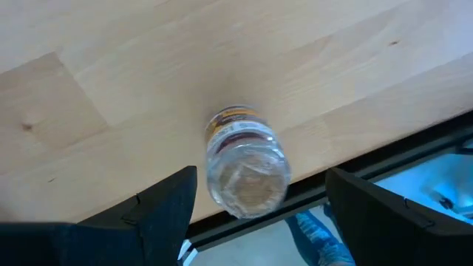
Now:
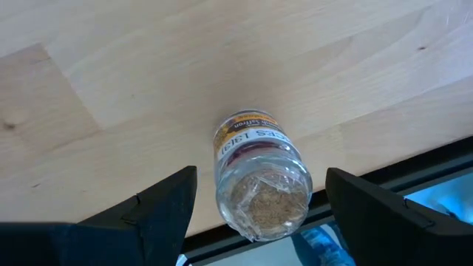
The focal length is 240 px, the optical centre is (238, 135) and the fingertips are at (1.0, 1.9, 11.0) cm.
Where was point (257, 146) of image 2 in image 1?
[241, 137]
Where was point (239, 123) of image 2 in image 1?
[226, 117]
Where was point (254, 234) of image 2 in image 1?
[241, 212]
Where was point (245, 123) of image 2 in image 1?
[231, 118]
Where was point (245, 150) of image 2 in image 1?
[230, 140]
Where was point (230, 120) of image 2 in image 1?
[218, 116]
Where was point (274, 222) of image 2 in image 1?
[258, 201]
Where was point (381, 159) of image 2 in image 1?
[363, 145]
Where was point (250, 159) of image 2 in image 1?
[234, 148]
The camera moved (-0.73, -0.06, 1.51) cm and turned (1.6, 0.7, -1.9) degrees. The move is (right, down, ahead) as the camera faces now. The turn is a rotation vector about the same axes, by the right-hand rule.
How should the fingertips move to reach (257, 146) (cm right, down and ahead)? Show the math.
In image 1: (241, 137)
Lens distortion: small
Without the rotation = (241, 137) rotated by (-1.6, -0.7, 1.9) degrees = (238, 144)
Parallax in x = 238 - 257 = -19 px
Pixels from centre = 238 - 238 = 0 px
Depth = (focal length * move right - pixels from centre * move ahead) / parallax = (240 * (-0.73) - 0 * 1.51) / (-19) = (-175.2 - 0) / (-19) = -175.2 / (-19) = 9.2 cm
Right of the camera = (x - centre x) * depth / focal length = (257 - 238) * 9.2 / 240 = 0.7 cm
Down from the camera = (y - centre y) * depth / focal length = (146 - 135) * 9.2 / 240 = 0.4 cm
From the fingertips = (right, down, depth) - fingertips = (0.7, 0.4, 9.2) - (1.0, 1.9, 11.0) = (-0.3, -1.5, -1.8) cm
Would closing now pinch that exact spot? no
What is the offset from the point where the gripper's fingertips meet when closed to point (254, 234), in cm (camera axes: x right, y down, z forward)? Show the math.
In image 1: (241, 212)
Lens distortion: small
Without the rotation = (241, 212) rotated by (-1.6, -0.7, 1.9) degrees = (235, 219)
Parallax in x = 235 - 254 = -19 px
Pixels from centre = 235 - 238 = -3 px
Depth = (focal length * move right - pixels from centre * move ahead) / parallax = (240 * (-0.73) - (-3) * 1.51) / (-19) = (-175.2 - (-4.53)) / (-19) = -170.67 / (-19) = 9.0 cm
Right of the camera = (x - centre x) * depth / focal length = (254 - 238) * 9.0 / 240 = 0.6 cm
Down from the camera = (y - centre y) * depth / focal length = (234 - 135) * 9.0 / 240 = 3.7 cm
From the fingertips = (right, down, depth) - fingertips = (0.6, 3.7, 9.0) - (1.0, 1.9, 11.0) = (-0.4, 1.8, -2.0) cm
Would closing now pinch that exact spot? maybe
